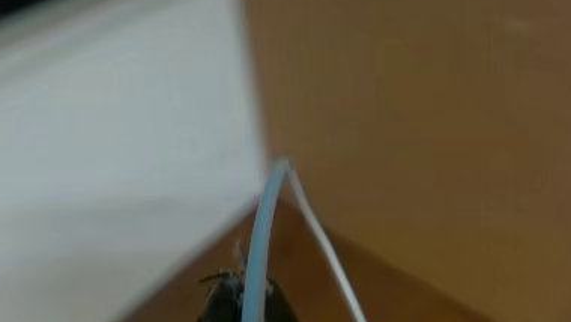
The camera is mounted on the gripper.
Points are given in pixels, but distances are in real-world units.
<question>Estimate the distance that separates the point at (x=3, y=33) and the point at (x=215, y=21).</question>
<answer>Estimated: 23.7 cm.</answer>
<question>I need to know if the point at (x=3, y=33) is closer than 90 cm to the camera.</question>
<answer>Yep.</answer>
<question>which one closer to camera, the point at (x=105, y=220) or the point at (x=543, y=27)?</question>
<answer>Should be the point at (x=543, y=27).</answer>
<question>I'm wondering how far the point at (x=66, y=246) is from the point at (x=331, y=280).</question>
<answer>It's about 33.4 cm.</answer>
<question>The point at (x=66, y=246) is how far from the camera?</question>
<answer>Roughly 51.2 cm.</answer>
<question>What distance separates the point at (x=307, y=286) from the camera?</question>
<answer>About 64.7 cm.</answer>
